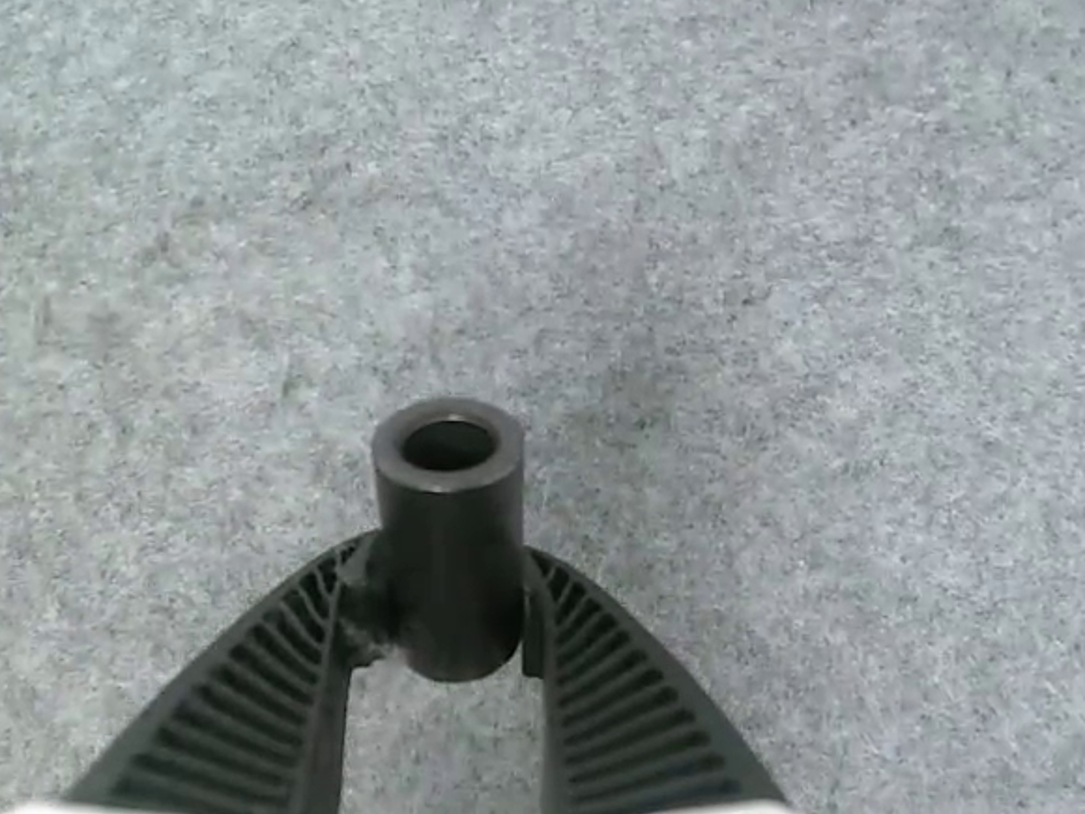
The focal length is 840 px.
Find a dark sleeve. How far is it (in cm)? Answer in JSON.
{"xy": [448, 519], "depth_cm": 10.9}
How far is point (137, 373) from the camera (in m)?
0.27
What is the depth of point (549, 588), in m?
0.12
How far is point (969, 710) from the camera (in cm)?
22.6
